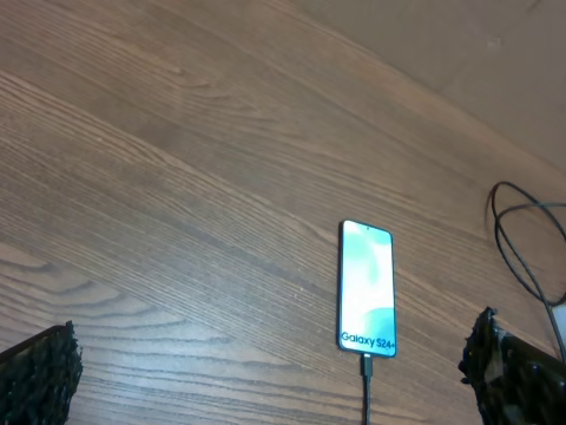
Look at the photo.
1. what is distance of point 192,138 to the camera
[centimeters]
44.4cm
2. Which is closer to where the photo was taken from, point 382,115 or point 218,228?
point 218,228
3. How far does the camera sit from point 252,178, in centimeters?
45.9cm
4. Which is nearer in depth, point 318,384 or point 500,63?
point 318,384
